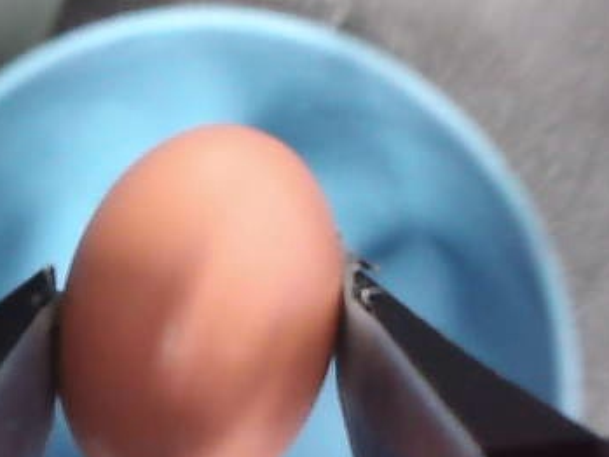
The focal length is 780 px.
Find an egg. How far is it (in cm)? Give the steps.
Location: (203, 299)
Edges: (70, 276), (328, 362)
Size in the image = sqrt((328 - 70)^2 + (362 - 276)^2) = 272 px
Physical size ≈ 3.9 cm
Distance from the camera = focal length * physical size / size in the image = 780 * 3.9 / 272 = 11.2 cm
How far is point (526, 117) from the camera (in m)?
0.182
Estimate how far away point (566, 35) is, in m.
0.185
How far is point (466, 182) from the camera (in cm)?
13.6
